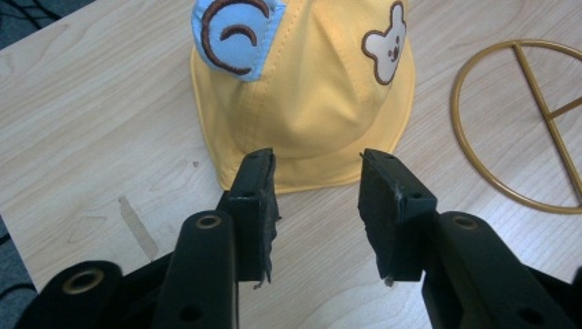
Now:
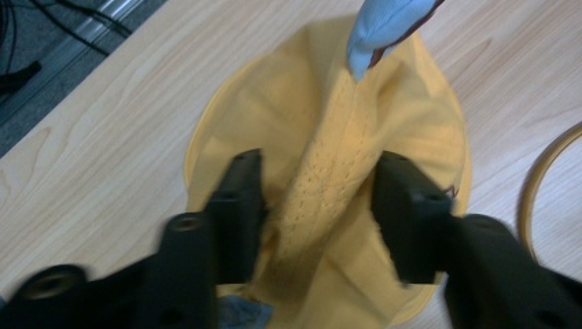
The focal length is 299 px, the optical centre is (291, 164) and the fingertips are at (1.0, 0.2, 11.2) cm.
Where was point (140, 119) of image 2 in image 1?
[155, 24]
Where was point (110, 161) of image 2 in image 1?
[121, 52]
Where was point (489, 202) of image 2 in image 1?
[429, 95]
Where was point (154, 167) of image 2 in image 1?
[161, 59]
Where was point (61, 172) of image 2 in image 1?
[71, 58]
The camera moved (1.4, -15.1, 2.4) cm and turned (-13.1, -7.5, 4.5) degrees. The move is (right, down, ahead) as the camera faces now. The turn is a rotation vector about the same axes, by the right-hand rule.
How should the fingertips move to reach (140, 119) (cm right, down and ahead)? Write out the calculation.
In image 1: (155, 24)
Lens distortion: small
Without the rotation = (155, 24) rotated by (13.1, 7.5, -4.5) degrees = (171, -48)
Shift in y = -48 - 119 = -167 px
Pixels from centre = -48 - 164 = -212 px
Depth = (focal length · move down - pixels from centre · move ahead) / shift = (299 · (-15.1) - (-212) · 2.4) / (-167) = (-4514.9 - (-508.8)) / (-167) = -4006.1 / (-167) = 24.0 cm
Right of the camera = (x - centre x) · depth / focal length = (140 - 291) · 24.0 / 299 = -12.1 cm
Down from the camera = (y - centre y) · depth / focal length = (119 - 164) · 24.0 / 299 = -3.6 cm
From the fingertips = (right, down, depth) - fingertips = (-12.1, -3.6, 24.0) - (1.0, 0.2, 11.2) = (-13.1, -3.8, 12.8) cm
Between the fingers? no
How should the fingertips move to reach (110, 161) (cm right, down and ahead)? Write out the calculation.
In image 1: (121, 52)
Lens distortion: small
Without the rotation = (121, 52) rotated by (13.1, 7.5, -4.5) degrees = (143, -10)
Shift in y = -10 - 161 = -171 px
Pixels from centre = -10 - 164 = -174 px
Depth = (focal length · move down - pixels from centre · move ahead) / shift = (299 · (-15.1) - (-174) · 2.4) / (-171) = (-4514.9 - (-417.6)) / (-171) = -4097.3 / (-171) = 24.0 cm
Right of the camera = (x - centre x) · depth / focal length = (110 - 291) · 24.0 / 299 = -14.5 cm
Down from the camera = (y - centre y) · depth / focal length = (161 - 164) · 24.0 / 299 = -0.2 cm
From the fingertips = (right, down, depth) - fingertips = (-14.5, -0.2, 24.0) - (1.0, 0.2, 11.2) = (-15.5, -0.4, 12.8) cm
Between the fingers? no
